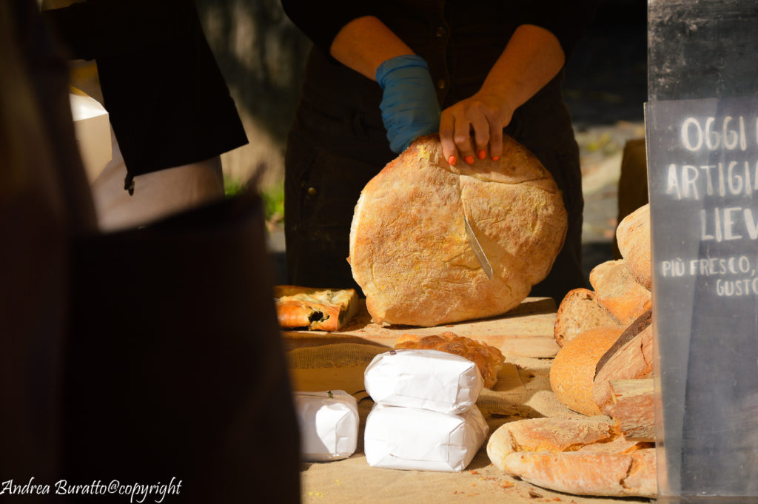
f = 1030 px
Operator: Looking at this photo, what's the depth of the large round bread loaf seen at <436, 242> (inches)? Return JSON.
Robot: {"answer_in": 69.8}
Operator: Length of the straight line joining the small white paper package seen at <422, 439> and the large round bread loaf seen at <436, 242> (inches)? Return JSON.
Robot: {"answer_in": 22.2}
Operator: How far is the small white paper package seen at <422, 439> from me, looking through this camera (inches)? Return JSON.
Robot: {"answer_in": 50.0}
